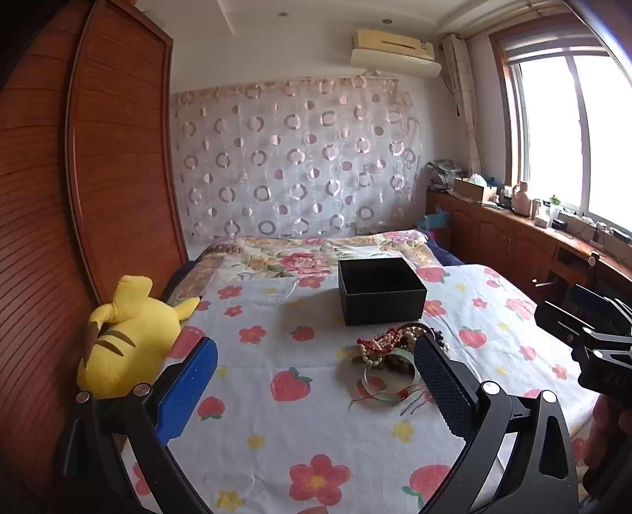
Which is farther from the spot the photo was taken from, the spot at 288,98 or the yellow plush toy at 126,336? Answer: spot at 288,98
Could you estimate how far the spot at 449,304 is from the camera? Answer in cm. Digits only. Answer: 39.5
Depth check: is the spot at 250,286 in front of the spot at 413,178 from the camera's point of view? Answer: Yes
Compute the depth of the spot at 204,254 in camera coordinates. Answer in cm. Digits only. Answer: 138.2
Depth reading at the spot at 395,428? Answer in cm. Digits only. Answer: 20.4
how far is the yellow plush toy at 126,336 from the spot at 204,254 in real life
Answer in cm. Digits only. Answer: 97.3
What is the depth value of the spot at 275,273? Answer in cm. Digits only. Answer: 114.5
